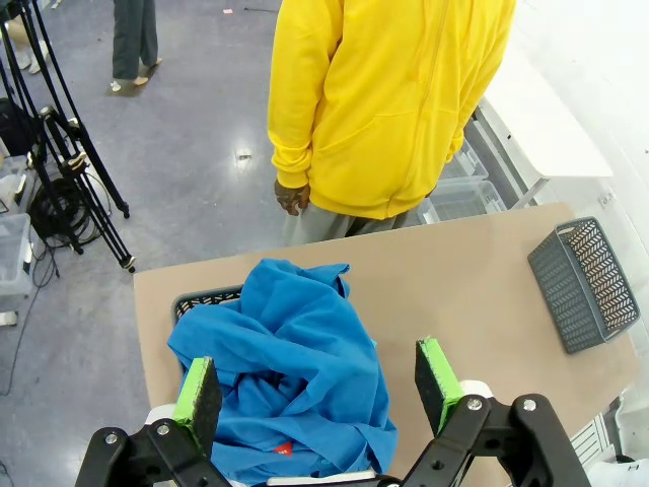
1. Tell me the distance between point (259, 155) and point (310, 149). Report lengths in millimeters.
I'd say 1220 millimeters.
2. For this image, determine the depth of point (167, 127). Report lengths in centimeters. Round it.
Estimated at 194 centimeters.
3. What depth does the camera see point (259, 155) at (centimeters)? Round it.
195 centimeters or so.
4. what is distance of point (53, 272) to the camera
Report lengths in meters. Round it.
Close to 1.41 meters.
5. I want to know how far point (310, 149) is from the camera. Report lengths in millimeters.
Around 810 millimeters.
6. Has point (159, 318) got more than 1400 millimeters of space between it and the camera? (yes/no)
No
